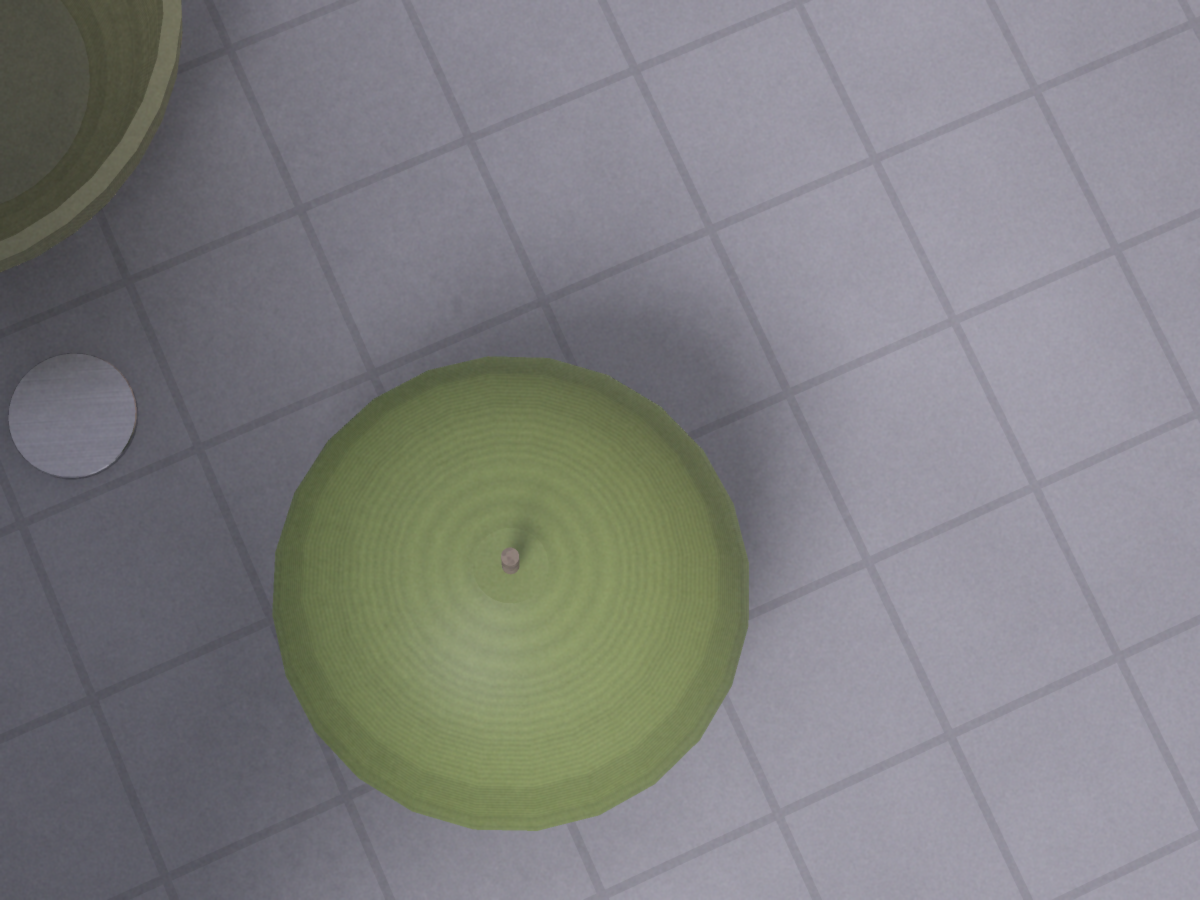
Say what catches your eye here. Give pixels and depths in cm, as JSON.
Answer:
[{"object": "coin", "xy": [73, 416], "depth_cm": 35.6}]

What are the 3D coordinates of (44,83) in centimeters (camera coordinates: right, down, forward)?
(-10.0, -6.6, 36.4)

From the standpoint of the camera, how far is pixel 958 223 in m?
0.370

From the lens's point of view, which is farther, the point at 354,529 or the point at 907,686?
the point at 907,686

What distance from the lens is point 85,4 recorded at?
1.196ft

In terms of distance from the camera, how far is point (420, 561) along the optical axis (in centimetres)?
28.8

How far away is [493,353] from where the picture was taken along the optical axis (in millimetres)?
363

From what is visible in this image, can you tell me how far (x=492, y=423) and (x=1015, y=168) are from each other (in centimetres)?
13.0

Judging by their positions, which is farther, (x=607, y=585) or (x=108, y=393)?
(x=108, y=393)

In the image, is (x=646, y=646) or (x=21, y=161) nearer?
(x=646, y=646)

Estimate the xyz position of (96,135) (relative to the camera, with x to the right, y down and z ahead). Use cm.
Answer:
(-9.0, -5.6, 35.9)

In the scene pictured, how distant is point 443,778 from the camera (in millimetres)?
295

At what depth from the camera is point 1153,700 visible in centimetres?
35.6

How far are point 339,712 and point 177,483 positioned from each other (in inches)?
3.02

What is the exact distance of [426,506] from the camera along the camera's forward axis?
0.950 feet

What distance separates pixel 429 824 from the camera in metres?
0.348

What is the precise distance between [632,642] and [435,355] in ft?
0.301
